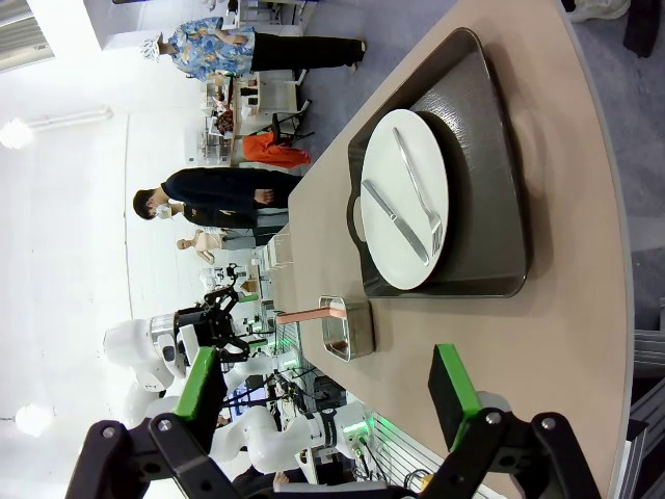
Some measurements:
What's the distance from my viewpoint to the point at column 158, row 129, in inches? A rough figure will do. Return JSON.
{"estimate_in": 165}
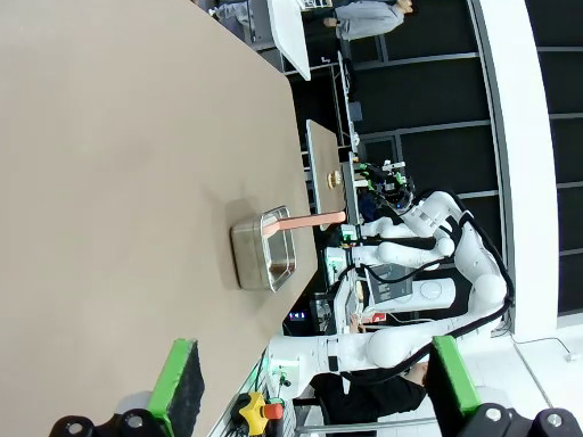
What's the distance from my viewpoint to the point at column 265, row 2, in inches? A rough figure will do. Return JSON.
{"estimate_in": 44}
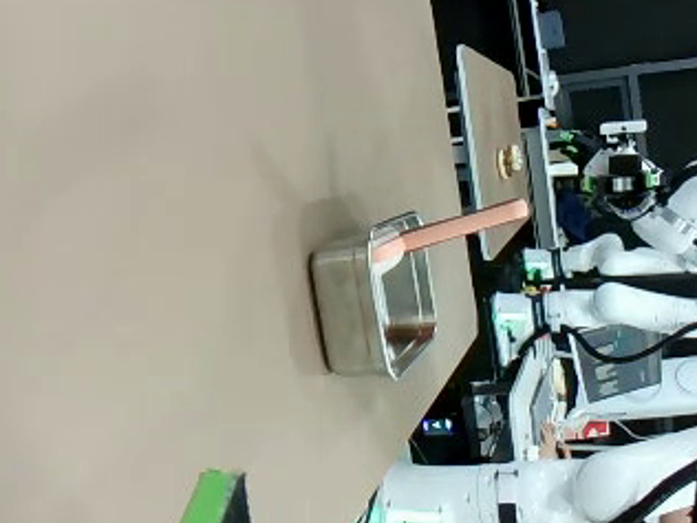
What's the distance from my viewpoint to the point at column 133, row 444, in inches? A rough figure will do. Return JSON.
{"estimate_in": 15}
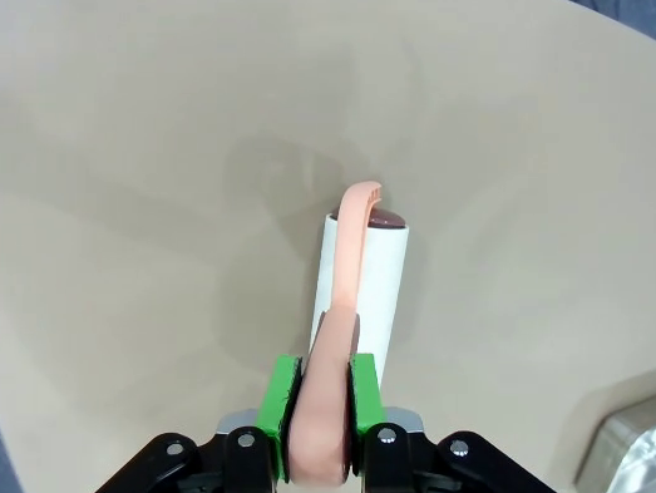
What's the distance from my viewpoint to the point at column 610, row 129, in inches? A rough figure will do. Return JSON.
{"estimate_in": 12}
